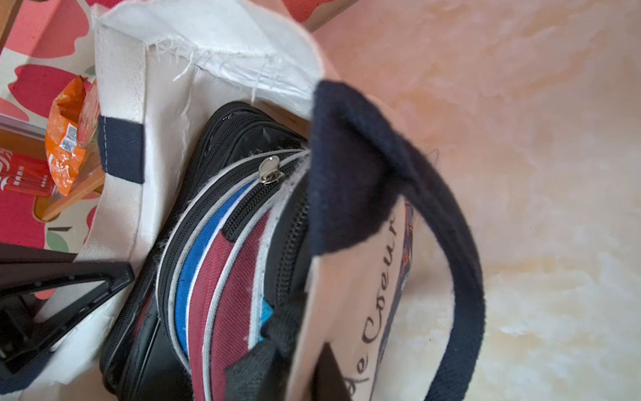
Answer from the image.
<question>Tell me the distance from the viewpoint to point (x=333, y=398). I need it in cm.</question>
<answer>7.0 cm</answer>
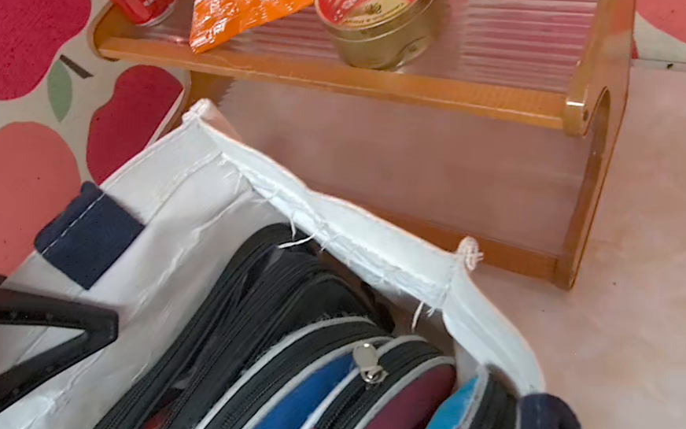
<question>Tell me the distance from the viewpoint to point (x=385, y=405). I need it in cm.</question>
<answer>23.5 cm</answer>
